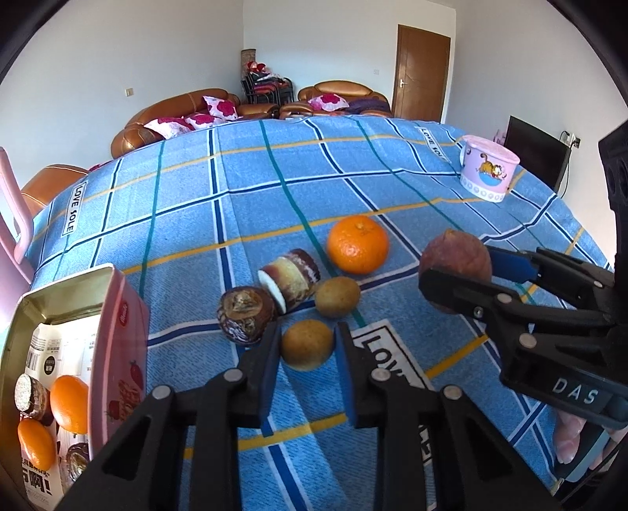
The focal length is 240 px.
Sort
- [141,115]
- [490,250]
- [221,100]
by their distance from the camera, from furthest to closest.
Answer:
1. [221,100]
2. [141,115]
3. [490,250]

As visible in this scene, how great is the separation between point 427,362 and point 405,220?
14.8 centimetres

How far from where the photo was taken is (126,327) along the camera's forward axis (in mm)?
112

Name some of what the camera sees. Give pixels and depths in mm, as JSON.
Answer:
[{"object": "tin", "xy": [118, 311], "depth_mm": 108}, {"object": "small brown fruit", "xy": [307, 344], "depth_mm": 105}]

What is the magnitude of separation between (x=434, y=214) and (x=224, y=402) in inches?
10.27

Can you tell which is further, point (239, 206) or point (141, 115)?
point (141, 115)

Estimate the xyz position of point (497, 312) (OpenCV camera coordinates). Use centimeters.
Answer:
(7.7, 1.8, 7.3)

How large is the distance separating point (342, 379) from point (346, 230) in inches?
4.22

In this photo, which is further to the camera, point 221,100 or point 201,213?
point 221,100

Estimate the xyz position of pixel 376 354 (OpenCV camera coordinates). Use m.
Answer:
(0.042, 0.051, 0.133)

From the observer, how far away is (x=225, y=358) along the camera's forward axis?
0.130 metres

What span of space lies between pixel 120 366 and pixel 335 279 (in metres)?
0.139

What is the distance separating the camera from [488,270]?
102 millimetres

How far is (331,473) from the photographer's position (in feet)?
0.275

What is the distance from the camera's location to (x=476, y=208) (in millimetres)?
263

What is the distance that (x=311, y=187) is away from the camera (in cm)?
26.1

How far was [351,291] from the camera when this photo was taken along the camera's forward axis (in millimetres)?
143

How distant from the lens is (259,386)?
0.248 ft
